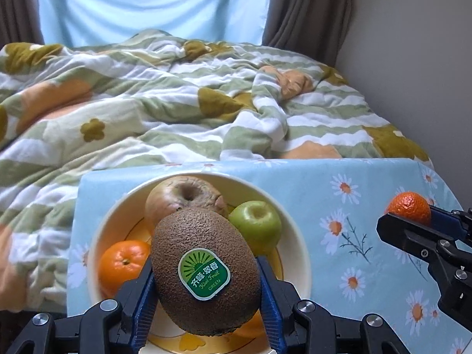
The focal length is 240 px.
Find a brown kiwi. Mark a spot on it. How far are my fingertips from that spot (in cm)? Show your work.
Where the fingertips would meet: at (207, 262), depth ≈ 13.1 cm
Brown kiwi: at (206, 273), depth ≈ 9.1 cm
Ahead = object depth - fingertip depth = 9.1 - 13.1 = -4.0 cm
Right of the fingertips ≈ 0.0 cm
Down from the fingertips ≈ -0.6 cm
Total distance = sqrt(ahead^2 + right^2 + down^2) = sqrt((-4.0)^2 + 0.0^2 + (-0.6)^2) = 4.0 cm
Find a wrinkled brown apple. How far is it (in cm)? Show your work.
Position in the image: (185, 197)
Edge pixels: (144, 208), (219, 190)
Size in pixels = sqrt((219 - 144)^2 + (208 - 190)^2) = 77 px
Actual size ≈ 6.5 cm
Distance = focal length * actual size / size in pixels = 240 * 6.5 / 77 = 20.3 cm
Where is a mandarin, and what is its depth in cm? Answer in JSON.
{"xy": [409, 207], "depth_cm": 10.9}
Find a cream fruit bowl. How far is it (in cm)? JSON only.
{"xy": [299, 257], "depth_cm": 20.7}
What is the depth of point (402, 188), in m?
0.322
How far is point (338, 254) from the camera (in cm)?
24.5
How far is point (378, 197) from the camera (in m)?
0.302
